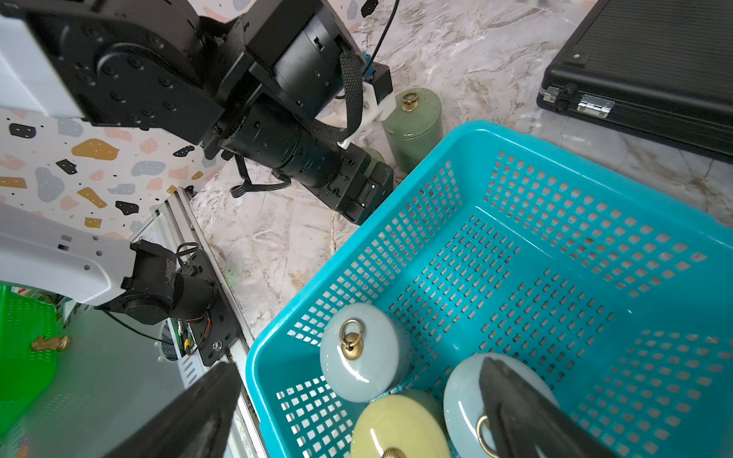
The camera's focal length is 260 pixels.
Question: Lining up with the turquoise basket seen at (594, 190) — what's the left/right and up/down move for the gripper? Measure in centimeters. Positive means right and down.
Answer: [+19.7, -1.7]

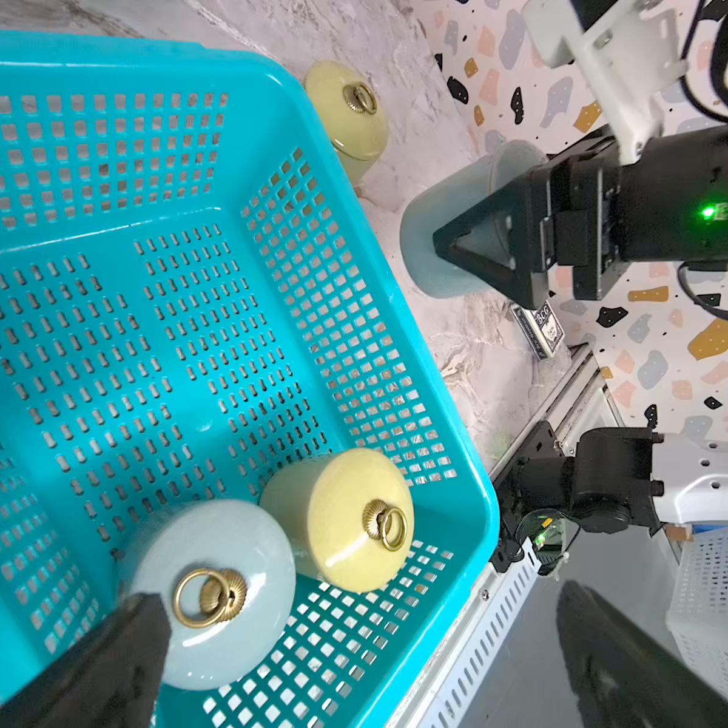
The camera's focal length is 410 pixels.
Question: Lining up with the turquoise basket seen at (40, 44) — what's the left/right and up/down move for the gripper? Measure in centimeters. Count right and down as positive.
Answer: [-14.3, -13.0]

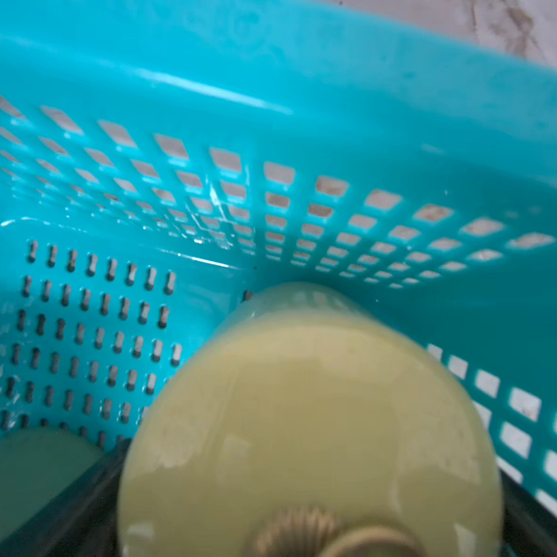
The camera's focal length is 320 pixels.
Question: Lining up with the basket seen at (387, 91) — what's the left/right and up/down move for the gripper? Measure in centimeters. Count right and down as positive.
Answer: [+1.2, -8.9]

